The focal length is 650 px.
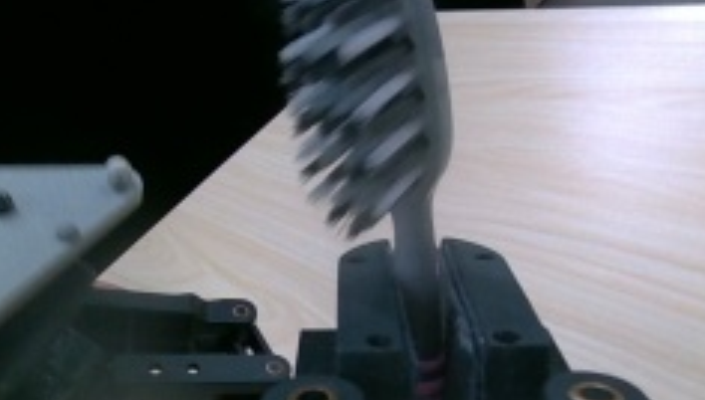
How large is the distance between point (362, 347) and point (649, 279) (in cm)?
26.7

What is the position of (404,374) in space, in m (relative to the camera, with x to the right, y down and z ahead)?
(0.006, 0.021, 0.076)

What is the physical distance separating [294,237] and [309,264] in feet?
0.12

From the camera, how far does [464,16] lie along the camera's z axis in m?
0.61

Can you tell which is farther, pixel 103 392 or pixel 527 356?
pixel 103 392

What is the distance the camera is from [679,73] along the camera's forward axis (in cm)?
41.0

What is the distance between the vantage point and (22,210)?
5.50 inches

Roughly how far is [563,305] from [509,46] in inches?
11.08

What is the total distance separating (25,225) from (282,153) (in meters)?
0.42

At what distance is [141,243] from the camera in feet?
1.80

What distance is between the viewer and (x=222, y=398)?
0.18 meters

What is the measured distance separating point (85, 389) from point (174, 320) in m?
0.03

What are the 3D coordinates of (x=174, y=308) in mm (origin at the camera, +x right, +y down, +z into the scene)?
(-53, 33, 191)

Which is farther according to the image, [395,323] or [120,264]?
[120,264]

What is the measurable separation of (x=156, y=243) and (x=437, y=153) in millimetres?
491

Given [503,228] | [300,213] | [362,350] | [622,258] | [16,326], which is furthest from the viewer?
[300,213]

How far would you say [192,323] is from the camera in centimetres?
19.2

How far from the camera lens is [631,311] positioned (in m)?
0.29

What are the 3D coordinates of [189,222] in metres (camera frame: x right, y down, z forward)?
(-0.135, 0.019, 0.540)

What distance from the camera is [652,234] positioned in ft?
1.06

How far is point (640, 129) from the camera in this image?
38.5 centimetres

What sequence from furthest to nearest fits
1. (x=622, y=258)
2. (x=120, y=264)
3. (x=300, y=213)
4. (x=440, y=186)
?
(x=120, y=264) → (x=300, y=213) → (x=440, y=186) → (x=622, y=258)
